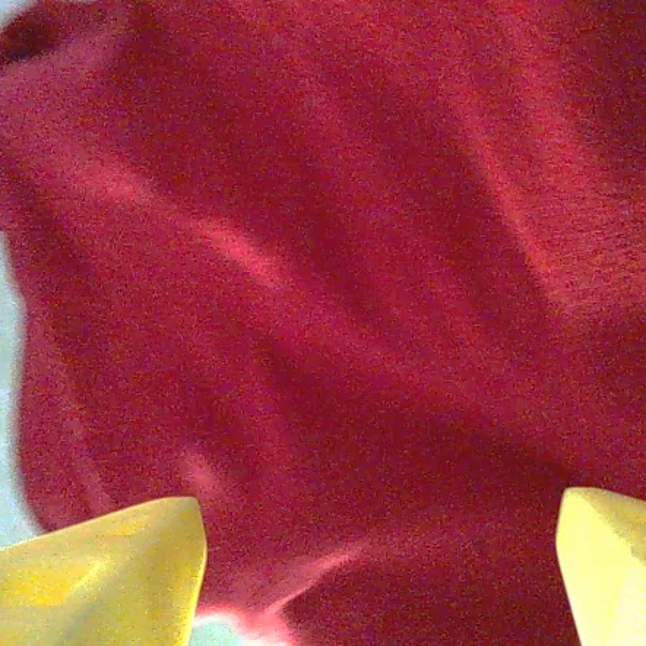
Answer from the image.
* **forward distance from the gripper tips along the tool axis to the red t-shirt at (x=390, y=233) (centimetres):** 4.7
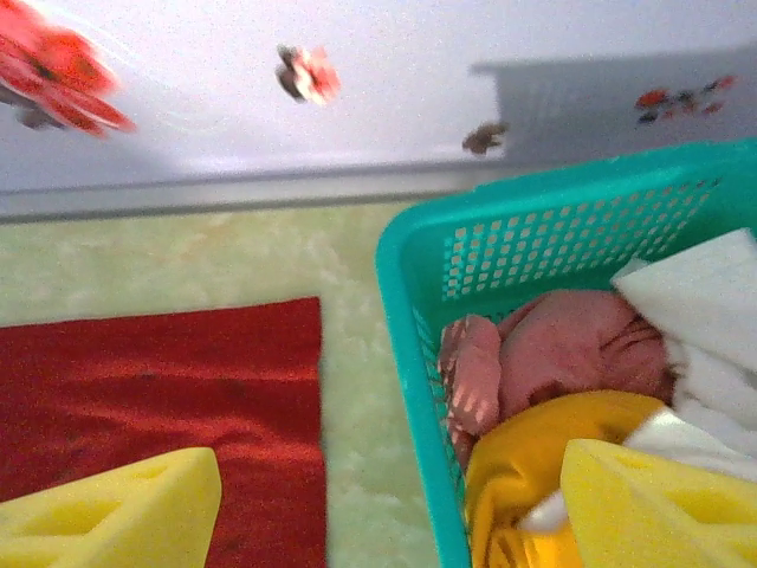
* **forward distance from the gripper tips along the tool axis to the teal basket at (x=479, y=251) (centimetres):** 19.3
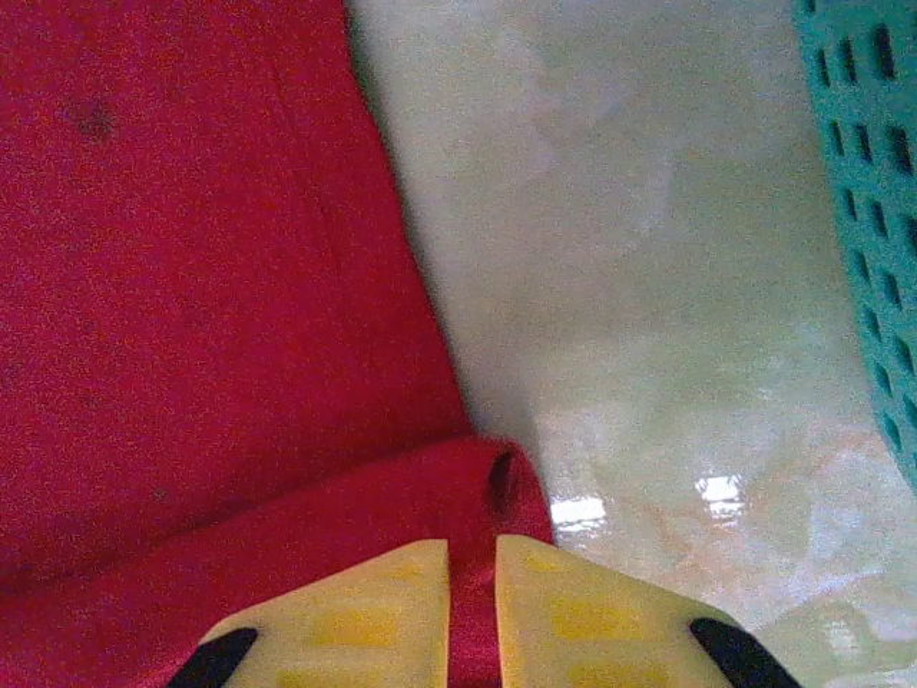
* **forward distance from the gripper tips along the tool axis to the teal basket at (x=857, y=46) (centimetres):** 1.9
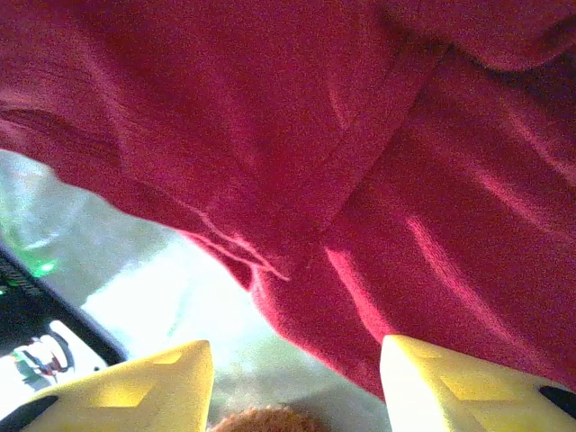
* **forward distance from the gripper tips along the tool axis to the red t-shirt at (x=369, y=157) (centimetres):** 4.1
